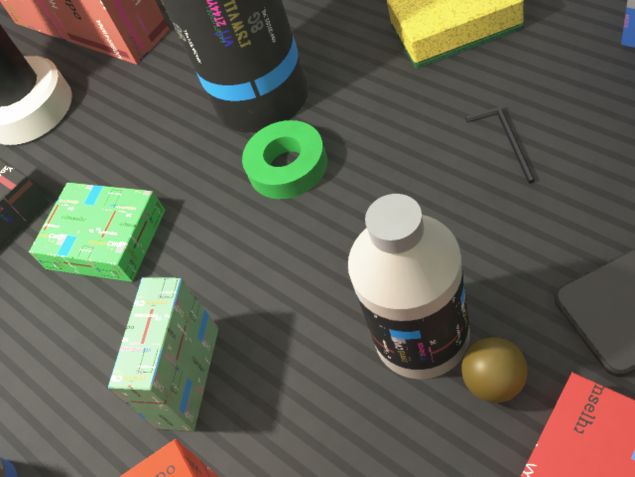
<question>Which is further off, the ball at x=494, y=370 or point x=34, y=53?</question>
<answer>point x=34, y=53</answer>
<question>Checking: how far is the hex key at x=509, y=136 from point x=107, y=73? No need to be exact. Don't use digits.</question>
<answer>four hundred three millimetres</answer>
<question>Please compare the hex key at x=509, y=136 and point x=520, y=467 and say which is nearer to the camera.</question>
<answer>point x=520, y=467</answer>
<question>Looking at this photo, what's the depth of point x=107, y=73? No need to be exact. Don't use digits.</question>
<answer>seven hundred thirty-five millimetres</answer>
